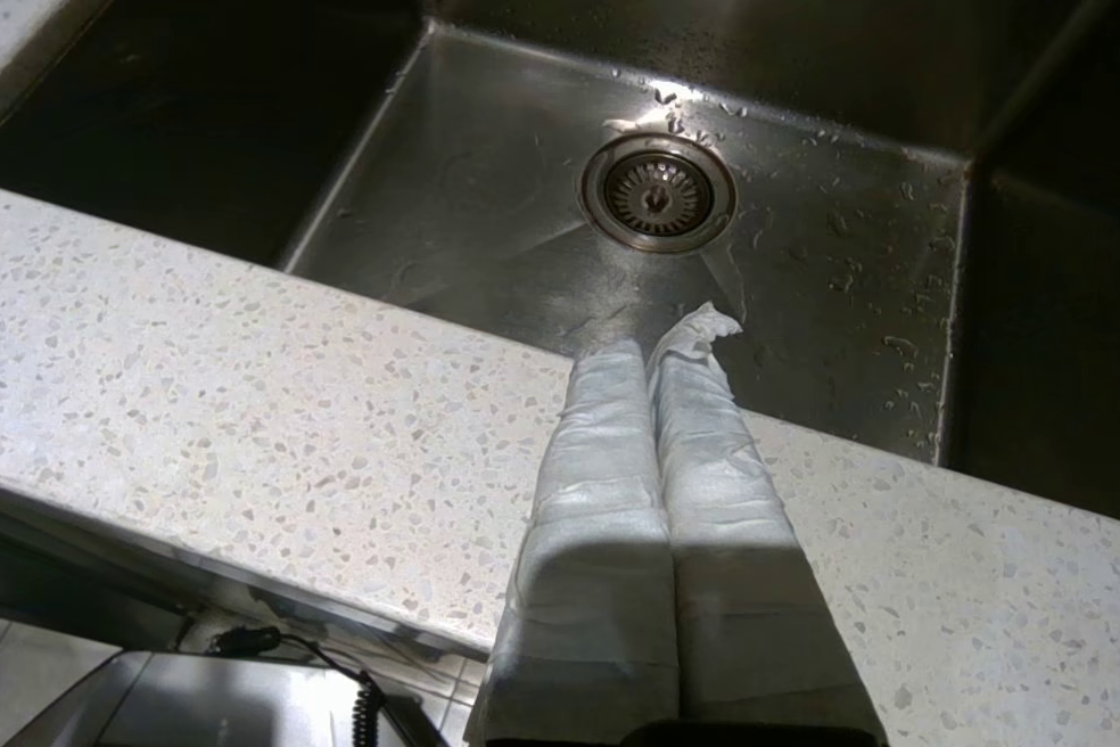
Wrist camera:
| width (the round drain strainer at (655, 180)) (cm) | 12 |
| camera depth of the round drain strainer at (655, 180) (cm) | 61 |
